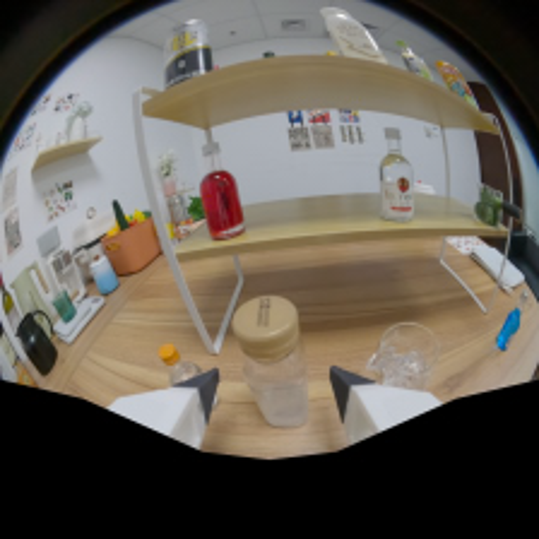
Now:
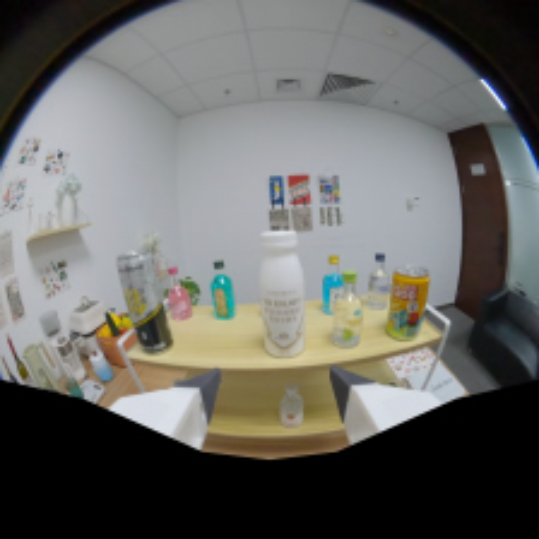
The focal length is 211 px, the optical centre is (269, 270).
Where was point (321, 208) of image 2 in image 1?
[341, 126]
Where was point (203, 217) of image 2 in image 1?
[218, 141]
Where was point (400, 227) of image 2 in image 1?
[421, 152]
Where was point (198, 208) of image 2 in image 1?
[212, 133]
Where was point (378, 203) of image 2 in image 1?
[398, 126]
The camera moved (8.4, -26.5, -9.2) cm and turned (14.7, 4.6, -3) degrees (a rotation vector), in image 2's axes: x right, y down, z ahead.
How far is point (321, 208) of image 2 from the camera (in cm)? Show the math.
Match in image 1: (341, 126)
Lens distortion: too large to triangulate
Estimated depth ≈ 194.2 cm
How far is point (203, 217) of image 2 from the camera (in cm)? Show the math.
Match in image 1: (218, 141)
Lens distortion: too large to triangulate
Estimated depth ≈ 200.6 cm
